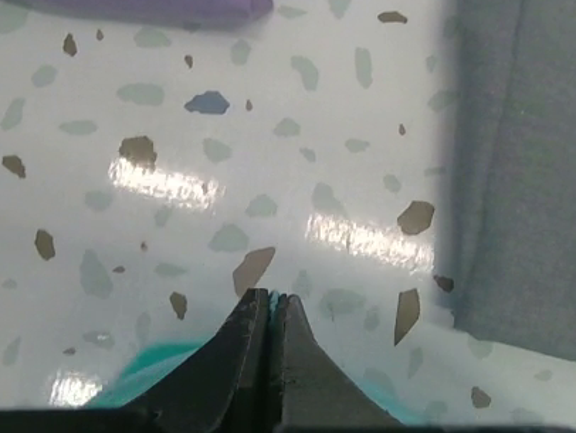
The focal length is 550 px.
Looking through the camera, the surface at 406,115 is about 10.2 inches away.
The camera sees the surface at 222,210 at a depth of 10.0 inches.
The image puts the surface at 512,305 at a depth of 9.1 inches.
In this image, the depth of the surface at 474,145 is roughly 9.3 inches.
